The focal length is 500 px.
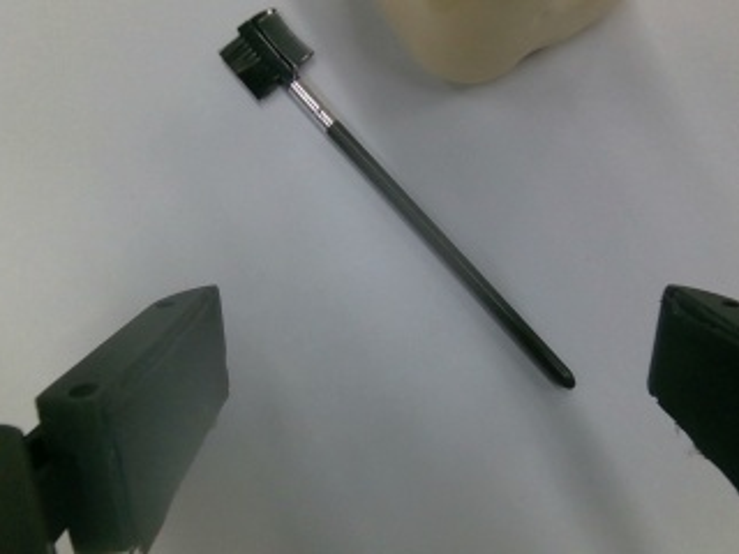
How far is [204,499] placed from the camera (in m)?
0.164

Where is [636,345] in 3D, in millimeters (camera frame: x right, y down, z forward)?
(86, 22, 157)

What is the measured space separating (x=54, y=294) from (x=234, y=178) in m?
0.073

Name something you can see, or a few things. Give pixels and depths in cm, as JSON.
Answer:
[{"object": "brush", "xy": [402, 208], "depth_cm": 16.6}]

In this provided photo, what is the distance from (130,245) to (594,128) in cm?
16.1

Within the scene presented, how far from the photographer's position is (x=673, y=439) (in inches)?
6.03

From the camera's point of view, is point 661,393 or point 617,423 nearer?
point 661,393

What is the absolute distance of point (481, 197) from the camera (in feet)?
0.541

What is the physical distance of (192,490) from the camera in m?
0.165

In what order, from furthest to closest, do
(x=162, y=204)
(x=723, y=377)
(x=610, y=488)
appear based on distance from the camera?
(x=162, y=204)
(x=610, y=488)
(x=723, y=377)

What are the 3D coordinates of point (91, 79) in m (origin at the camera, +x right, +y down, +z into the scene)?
(-0.097, -0.069, 0.180)

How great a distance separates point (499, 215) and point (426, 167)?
2.9 centimetres

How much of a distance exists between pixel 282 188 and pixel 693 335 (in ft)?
0.422

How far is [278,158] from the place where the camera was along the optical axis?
172 mm

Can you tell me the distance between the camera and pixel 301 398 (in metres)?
0.164

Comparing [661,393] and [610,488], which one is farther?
[610,488]

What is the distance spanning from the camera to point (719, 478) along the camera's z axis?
0.495 ft

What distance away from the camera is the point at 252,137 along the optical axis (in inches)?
6.82
